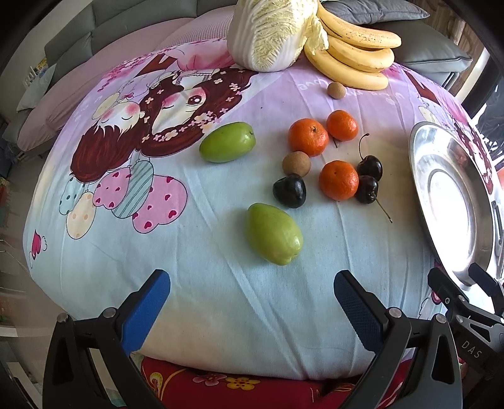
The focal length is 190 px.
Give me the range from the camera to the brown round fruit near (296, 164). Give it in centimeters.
~16.3 cm.
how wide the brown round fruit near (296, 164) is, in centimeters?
~2.6 cm.
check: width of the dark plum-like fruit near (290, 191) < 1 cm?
No.
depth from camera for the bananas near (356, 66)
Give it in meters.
~0.193 m.
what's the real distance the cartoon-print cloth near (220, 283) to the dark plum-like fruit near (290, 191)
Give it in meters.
~0.096 m.
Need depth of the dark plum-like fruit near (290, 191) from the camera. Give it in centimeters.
~15.6 cm.
